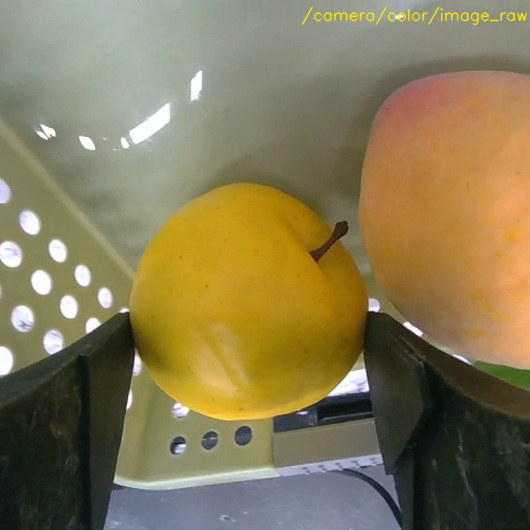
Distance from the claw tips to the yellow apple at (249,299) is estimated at 35 millimeters.
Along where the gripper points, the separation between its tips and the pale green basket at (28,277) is 9 millimeters.
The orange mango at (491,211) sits 81 millimeters from the gripper's fingertips.
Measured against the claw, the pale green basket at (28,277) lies left.
